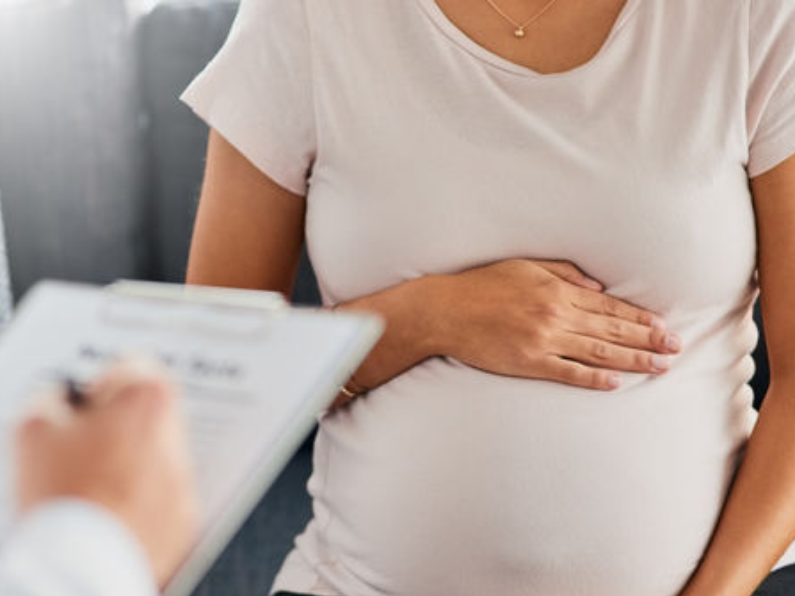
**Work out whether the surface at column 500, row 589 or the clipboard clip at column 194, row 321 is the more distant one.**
surface at column 500, row 589

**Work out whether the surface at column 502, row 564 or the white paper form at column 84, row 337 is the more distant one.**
surface at column 502, row 564

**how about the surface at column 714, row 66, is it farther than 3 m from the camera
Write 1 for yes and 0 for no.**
0

